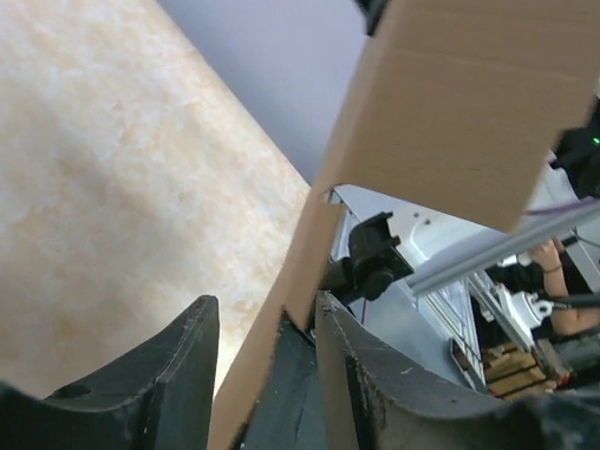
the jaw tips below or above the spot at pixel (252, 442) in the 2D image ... above
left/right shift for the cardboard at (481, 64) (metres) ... right by 0.057
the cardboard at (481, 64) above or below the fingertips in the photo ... above
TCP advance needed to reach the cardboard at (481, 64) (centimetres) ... 3.3
